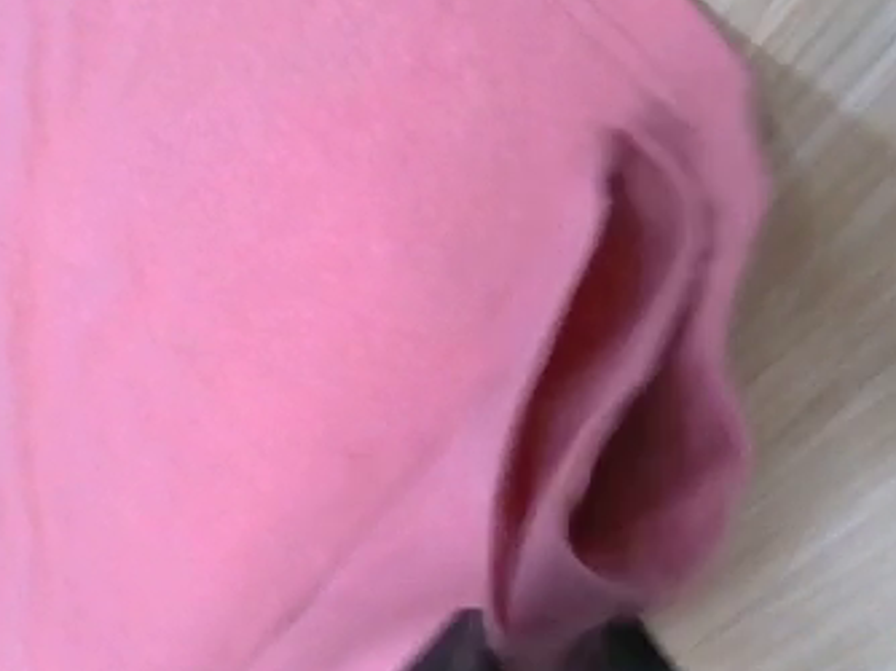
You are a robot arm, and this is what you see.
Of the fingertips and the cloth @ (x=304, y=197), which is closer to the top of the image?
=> the cloth @ (x=304, y=197)
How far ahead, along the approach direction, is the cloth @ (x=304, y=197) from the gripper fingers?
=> 5.9 in
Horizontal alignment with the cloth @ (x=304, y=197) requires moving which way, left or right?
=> left
